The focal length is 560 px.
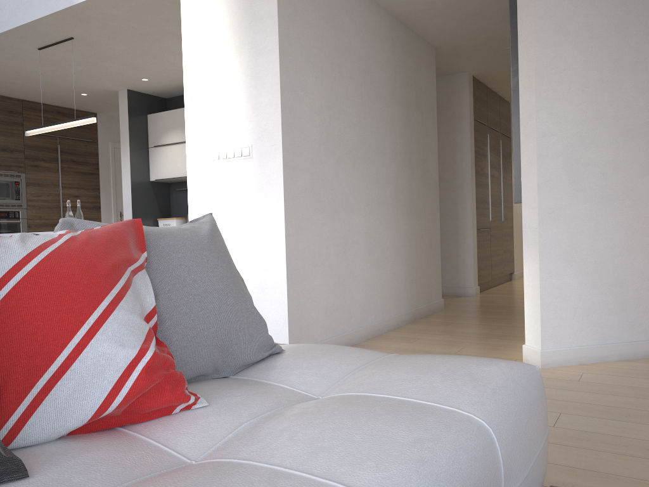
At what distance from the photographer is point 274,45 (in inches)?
126

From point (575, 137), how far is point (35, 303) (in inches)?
115

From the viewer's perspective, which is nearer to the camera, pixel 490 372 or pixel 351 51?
pixel 490 372

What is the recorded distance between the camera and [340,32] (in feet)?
12.4

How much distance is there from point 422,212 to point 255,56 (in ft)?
7.54

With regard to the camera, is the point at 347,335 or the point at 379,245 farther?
the point at 379,245

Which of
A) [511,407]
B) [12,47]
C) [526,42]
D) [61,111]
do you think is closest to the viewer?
[511,407]

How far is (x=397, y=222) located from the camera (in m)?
4.54

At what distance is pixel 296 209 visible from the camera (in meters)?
3.31

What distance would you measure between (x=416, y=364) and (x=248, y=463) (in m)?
0.65

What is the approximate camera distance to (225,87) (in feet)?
11.1

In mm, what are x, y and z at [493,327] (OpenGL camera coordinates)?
(1303, -648, -4336)

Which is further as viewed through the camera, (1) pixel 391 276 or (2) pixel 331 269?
(1) pixel 391 276

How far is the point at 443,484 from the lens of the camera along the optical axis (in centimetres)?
87

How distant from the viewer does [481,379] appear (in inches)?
52.2

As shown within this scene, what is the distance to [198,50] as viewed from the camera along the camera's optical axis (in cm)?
349

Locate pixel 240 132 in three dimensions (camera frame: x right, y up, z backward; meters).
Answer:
(-0.50, 0.66, -3.35)

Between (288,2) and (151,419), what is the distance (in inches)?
110

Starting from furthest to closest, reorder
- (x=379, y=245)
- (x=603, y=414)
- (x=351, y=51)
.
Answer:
(x=379, y=245) > (x=351, y=51) > (x=603, y=414)

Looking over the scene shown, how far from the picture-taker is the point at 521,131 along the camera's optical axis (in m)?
3.18

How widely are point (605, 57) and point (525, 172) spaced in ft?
2.57

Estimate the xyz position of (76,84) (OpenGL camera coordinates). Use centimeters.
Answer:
(-275, 176, -622)

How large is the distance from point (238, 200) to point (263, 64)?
80cm
